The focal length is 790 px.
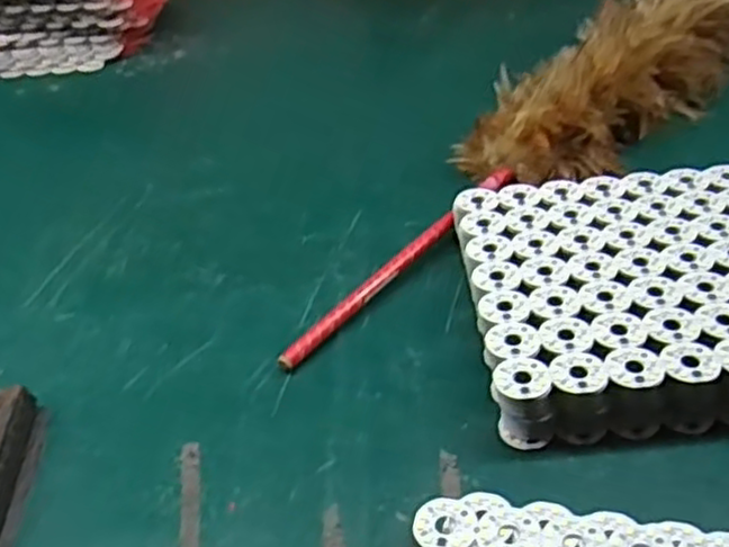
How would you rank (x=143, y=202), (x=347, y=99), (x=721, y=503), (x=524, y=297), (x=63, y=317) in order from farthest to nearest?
(x=347, y=99) → (x=143, y=202) → (x=63, y=317) → (x=524, y=297) → (x=721, y=503)

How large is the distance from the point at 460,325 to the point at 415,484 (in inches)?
5.19

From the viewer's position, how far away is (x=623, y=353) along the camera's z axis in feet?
1.418

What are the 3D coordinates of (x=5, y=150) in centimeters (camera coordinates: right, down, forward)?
(-36.2, -12.4, 81.9)

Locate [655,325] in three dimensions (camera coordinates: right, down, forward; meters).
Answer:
(0.169, 0.030, 0.448)

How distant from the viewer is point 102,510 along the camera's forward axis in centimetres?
43.3

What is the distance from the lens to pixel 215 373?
513 mm

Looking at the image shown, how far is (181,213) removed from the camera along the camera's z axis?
2.202ft

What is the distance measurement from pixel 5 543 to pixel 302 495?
0.157 metres

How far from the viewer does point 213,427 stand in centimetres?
47.6

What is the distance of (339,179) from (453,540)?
1.275ft

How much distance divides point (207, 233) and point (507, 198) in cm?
24.2

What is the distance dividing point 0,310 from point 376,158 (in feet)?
1.095

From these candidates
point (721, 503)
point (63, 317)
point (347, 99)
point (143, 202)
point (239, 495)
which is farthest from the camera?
point (347, 99)

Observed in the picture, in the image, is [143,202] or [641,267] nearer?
[641,267]

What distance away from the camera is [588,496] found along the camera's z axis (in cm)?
40.3

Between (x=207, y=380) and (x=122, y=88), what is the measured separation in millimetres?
508

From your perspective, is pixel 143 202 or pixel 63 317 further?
pixel 143 202

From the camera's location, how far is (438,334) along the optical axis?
1.708 ft

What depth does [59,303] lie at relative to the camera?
59.3 cm

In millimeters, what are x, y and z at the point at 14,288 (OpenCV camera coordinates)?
(-266, 12, 614)

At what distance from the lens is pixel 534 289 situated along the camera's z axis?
1.588 ft

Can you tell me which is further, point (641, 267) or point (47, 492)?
point (641, 267)
